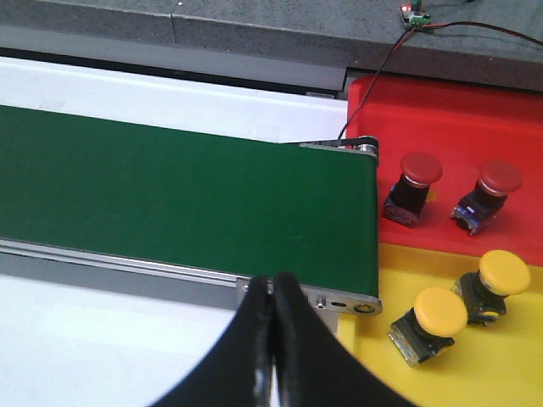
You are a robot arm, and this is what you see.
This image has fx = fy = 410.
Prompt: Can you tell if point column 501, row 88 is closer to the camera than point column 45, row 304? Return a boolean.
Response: False

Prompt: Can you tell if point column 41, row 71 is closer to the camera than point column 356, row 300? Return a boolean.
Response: False

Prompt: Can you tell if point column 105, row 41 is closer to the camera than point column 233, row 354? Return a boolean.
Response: False

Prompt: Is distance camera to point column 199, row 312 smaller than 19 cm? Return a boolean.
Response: False

